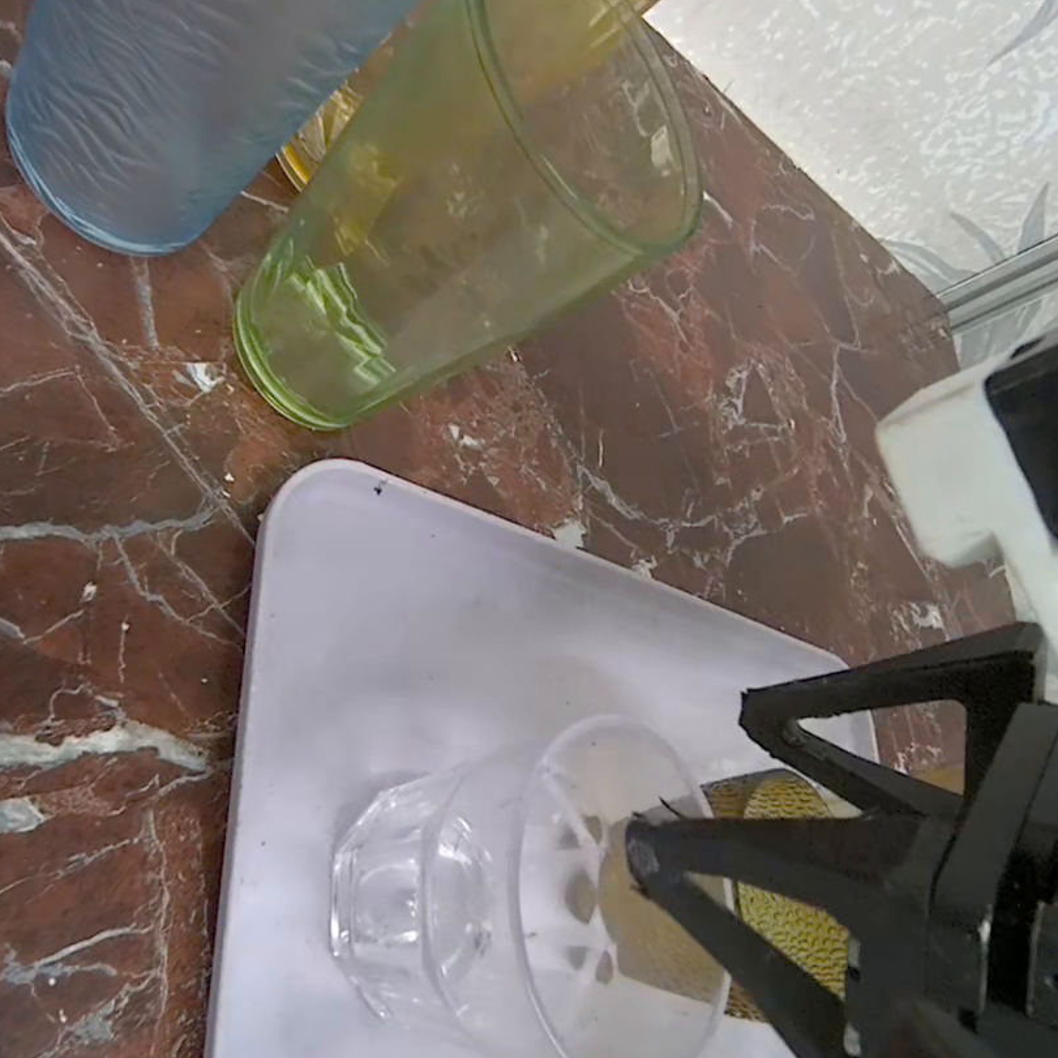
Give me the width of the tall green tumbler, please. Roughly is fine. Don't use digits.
Seven centimetres.
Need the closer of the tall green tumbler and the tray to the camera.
The tall green tumbler.
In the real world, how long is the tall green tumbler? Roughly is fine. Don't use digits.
Fifteen centimetres.
